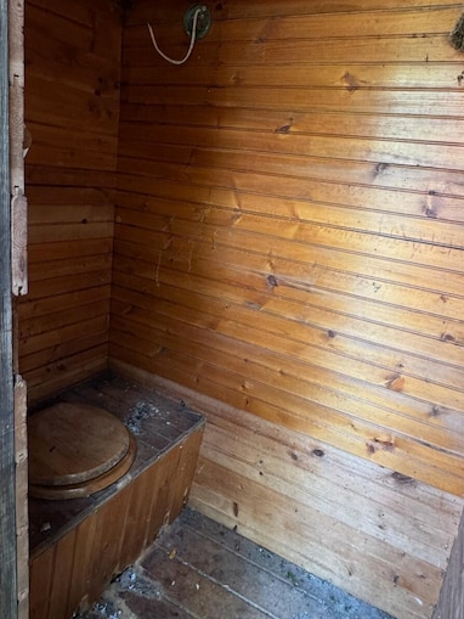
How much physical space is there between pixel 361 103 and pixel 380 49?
6.7 inches

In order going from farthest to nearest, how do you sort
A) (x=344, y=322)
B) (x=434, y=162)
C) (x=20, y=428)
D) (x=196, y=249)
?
(x=196, y=249), (x=344, y=322), (x=434, y=162), (x=20, y=428)

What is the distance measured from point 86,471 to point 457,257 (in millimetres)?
1372

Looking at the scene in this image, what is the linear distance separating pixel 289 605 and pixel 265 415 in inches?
26.8

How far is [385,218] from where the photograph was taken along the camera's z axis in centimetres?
138

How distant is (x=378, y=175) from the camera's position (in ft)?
4.49

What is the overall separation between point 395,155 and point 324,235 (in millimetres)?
357

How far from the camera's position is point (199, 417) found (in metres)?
1.98

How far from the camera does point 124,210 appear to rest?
2054 mm

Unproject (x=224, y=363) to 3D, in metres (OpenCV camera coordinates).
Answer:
(-0.03, 0.22, 1.89)

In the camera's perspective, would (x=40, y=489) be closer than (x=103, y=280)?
Yes

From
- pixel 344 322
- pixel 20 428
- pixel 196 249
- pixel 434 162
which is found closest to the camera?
pixel 20 428

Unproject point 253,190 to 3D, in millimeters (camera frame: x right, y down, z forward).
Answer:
(89, -478, 1658)

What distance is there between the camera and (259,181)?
164cm

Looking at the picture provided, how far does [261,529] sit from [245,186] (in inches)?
56.6

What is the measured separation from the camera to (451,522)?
4.83 ft

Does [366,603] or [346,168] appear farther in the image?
[366,603]

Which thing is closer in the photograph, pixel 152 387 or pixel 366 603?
pixel 366 603

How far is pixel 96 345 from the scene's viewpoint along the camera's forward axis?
220 cm

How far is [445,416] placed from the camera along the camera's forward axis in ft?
4.60

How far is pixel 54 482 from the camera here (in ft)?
4.76

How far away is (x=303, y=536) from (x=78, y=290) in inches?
56.6

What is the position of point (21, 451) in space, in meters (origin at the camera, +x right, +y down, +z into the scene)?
(-0.34, 0.22, 0.74)
